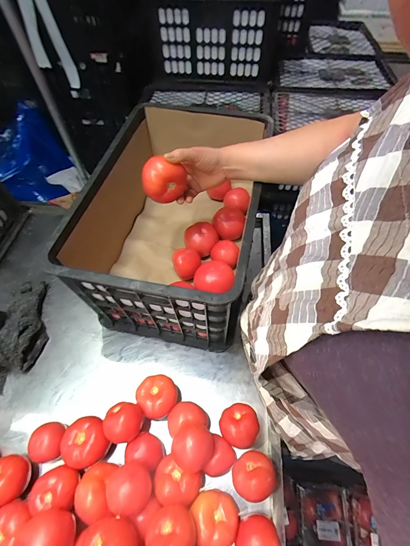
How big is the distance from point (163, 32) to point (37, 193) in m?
0.77

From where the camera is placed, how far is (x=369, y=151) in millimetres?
234

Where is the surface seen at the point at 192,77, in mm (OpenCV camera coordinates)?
(-54, -823, 1156)

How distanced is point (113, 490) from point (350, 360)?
414mm

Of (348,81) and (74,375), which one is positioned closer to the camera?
(74,375)

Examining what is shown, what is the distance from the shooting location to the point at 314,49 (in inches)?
52.77

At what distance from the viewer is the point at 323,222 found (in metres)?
0.26

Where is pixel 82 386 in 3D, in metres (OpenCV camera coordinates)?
(-0.271, 0.252, 0.609)

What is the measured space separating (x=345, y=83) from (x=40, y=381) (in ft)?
5.00

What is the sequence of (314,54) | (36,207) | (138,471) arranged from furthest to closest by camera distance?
(314,54) > (36,207) > (138,471)

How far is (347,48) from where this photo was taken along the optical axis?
138.5cm

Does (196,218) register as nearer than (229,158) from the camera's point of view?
No

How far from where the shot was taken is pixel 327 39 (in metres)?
1.42

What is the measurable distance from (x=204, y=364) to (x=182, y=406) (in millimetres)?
114

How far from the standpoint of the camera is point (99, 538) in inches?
14.61

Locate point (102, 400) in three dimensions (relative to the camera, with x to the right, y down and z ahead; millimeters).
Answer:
(-223, 280, 602)

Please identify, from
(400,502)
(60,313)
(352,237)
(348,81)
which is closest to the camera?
(400,502)

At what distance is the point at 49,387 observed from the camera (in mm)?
598

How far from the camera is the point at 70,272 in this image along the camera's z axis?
43.1 cm

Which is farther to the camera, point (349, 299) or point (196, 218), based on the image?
point (196, 218)

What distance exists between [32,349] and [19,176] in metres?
1.10

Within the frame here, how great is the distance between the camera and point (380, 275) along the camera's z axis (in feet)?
0.59
